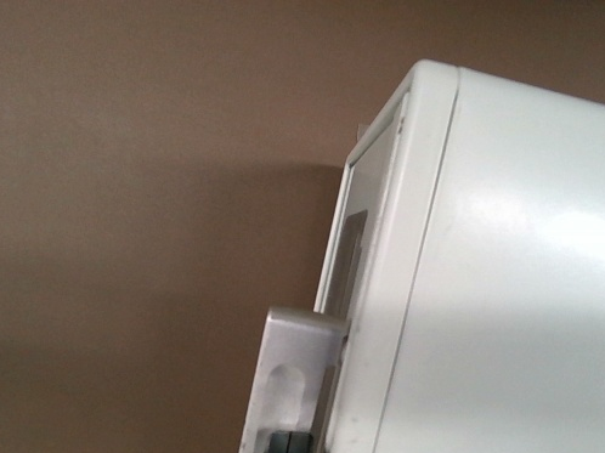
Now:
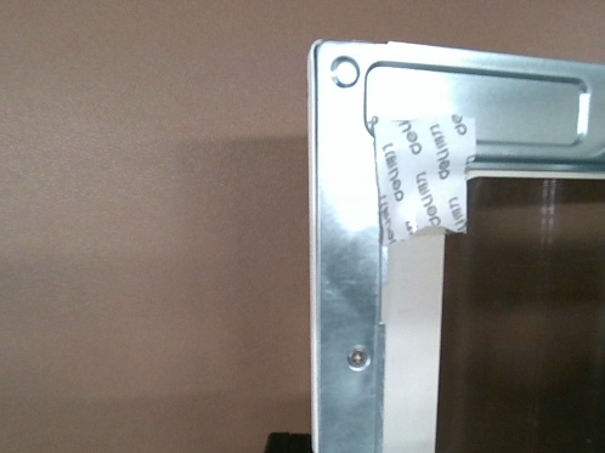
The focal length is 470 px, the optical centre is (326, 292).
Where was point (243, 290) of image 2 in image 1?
[55, 233]
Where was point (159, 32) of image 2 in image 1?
[31, 56]
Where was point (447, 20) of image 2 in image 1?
[217, 94]
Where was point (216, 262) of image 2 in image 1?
[41, 210]
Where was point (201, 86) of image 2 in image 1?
[52, 96]
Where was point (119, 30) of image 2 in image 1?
[4, 48]
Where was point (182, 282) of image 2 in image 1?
[14, 218]
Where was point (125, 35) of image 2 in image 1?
[8, 52]
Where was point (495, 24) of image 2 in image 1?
[246, 103]
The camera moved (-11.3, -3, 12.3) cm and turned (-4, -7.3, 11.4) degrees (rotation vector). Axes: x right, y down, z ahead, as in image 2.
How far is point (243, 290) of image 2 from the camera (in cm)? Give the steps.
Same point in image 1: (55, 233)
Lens distortion: small
With the camera's turn undone = (55, 233) rotated by (4, 7.3, -11.4) degrees = (119, 251)
Disparity in x = 119 − 243 = -124 px
Pixels from centre = 119 − 326 = -207 px
Depth = (focal length × move right − pixels from centre × move ahead) / disparity = (470 × (-11.3) − (-207) × 12.3) / (-124) = (-5311 − (-2546.1)) / (-124) = -2764.9 / (-124) = 22.3 cm
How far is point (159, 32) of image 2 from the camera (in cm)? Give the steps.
Same point in image 1: (31, 56)
Lens distortion: small
With the camera's turn undone = (31, 56) rotated by (4, 7.3, -11.4) degrees = (60, 89)
Disparity in x = 60 − 159 = -99 px
Pixels from centre = 60 − 326 = -266 px
Depth = (focal length × move right − pixels from centre × move ahead) / disparity = (470 × (-11.3) − (-266) × 12.3) / (-99) = (-5311 − (-3271.8)) / (-99) = -2039.2 / (-99) = 20.6 cm
